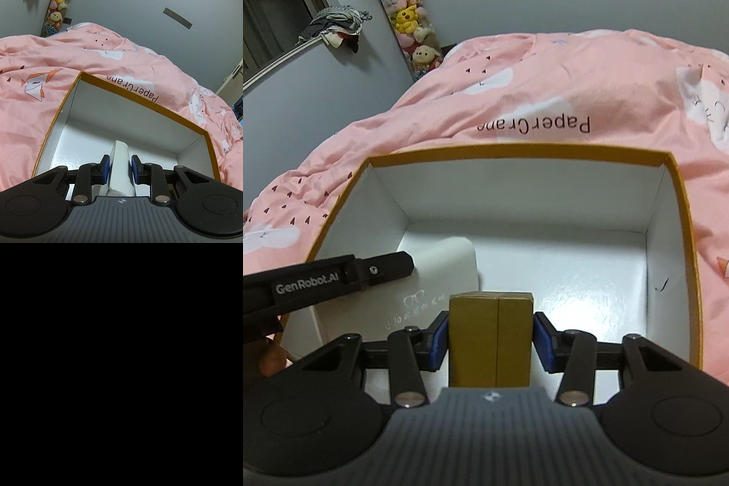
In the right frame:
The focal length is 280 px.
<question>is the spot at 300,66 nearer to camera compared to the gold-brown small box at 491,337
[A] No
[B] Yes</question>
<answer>A</answer>
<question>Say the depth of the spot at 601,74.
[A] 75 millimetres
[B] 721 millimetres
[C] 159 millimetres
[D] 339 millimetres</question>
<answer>D</answer>
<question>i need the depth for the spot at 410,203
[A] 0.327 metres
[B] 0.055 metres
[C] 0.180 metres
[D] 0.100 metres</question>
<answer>A</answer>
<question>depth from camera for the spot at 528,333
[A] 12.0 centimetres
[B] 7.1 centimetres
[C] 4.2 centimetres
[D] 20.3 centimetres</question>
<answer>A</answer>
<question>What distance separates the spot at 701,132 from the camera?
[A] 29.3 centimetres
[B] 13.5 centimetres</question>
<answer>A</answer>
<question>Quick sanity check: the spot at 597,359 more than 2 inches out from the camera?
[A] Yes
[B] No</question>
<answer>A</answer>
